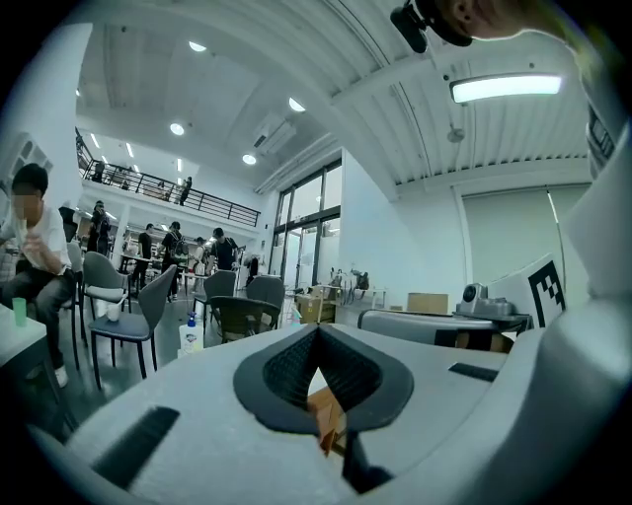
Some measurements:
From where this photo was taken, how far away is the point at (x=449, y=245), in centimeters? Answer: 182.1 cm.
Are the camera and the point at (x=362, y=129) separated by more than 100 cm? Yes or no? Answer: Yes.
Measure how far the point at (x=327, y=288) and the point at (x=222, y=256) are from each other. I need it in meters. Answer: 1.986 m.
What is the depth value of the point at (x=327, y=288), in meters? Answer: 2.736 m.
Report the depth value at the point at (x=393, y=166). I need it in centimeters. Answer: 205.0 cm.
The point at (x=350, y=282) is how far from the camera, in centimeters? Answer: 213.2 cm.
